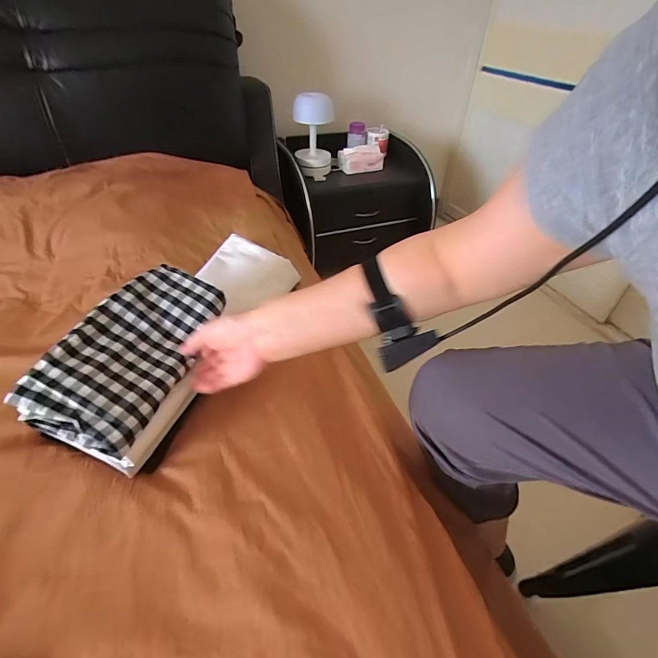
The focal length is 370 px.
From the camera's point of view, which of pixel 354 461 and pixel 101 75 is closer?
pixel 354 461

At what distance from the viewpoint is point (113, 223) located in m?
0.73

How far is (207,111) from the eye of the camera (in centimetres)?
101.6

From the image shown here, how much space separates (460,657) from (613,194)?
423mm

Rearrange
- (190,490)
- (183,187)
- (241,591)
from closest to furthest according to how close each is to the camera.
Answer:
(241,591) → (190,490) → (183,187)

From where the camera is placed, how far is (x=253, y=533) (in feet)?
1.39

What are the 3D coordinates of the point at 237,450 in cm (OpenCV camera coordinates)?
(-11.7, 15.3, 49.5)

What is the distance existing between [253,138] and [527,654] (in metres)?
1.32

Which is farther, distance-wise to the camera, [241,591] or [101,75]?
[101,75]

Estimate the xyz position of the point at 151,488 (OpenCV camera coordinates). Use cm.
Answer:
(-20.8, 18.5, 45.8)

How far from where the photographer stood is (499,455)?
1.584 ft

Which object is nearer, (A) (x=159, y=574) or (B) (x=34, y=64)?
(A) (x=159, y=574)

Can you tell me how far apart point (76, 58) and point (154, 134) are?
22.0 cm

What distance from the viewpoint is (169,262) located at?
0.76 m

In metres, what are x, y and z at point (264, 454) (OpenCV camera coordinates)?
(-0.082, 0.158, 0.496)

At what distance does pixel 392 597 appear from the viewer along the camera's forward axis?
0.40 meters

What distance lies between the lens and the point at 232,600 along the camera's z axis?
379mm

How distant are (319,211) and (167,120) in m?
0.54

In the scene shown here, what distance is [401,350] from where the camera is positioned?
421 mm

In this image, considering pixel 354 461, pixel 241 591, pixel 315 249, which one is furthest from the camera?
pixel 315 249

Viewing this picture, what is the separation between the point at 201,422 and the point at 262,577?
0.20 metres

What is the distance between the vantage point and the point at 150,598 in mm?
379

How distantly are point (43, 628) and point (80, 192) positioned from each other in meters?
0.76
